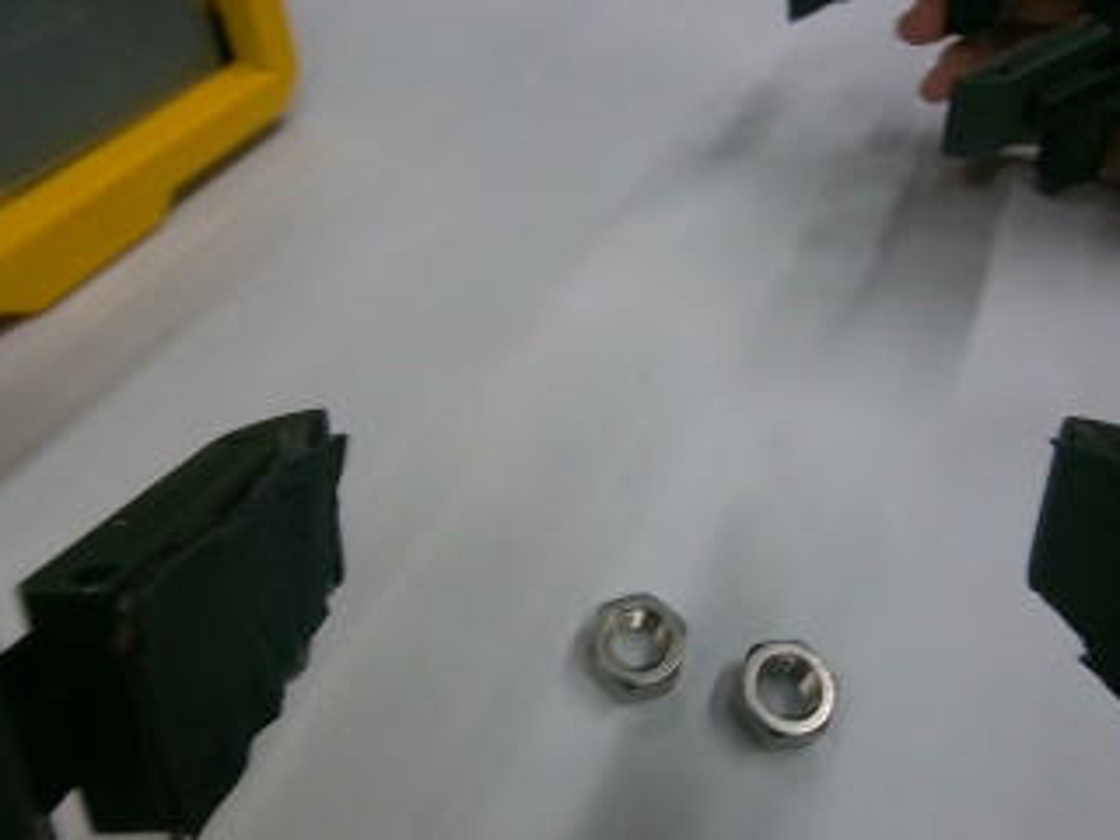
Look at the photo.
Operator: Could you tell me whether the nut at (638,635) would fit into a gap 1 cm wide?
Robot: No
